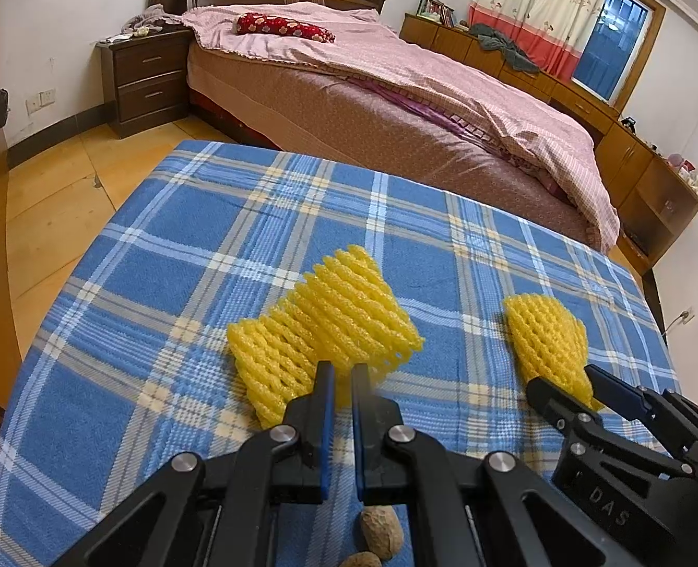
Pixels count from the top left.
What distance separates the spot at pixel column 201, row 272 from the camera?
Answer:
16.3 centimeters.
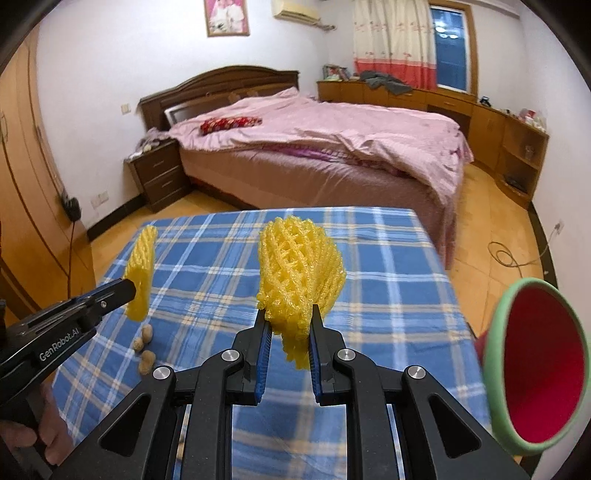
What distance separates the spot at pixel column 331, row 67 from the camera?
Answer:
265.7 centimeters.
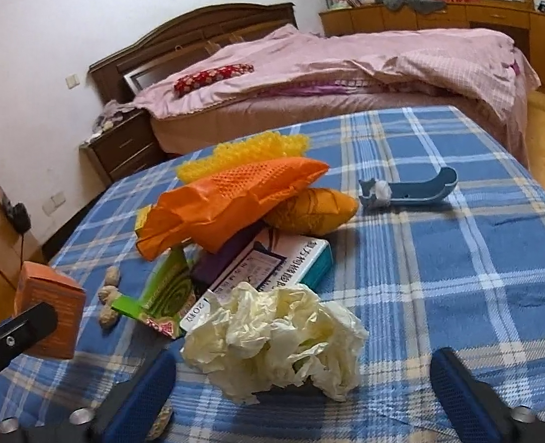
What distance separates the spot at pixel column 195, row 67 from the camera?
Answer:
193.4 centimeters.
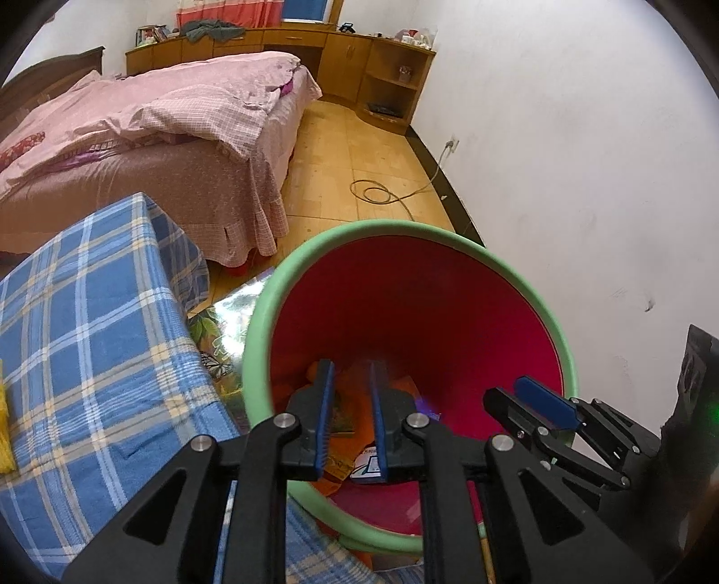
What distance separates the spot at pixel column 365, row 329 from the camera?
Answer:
31.1 centimeters.
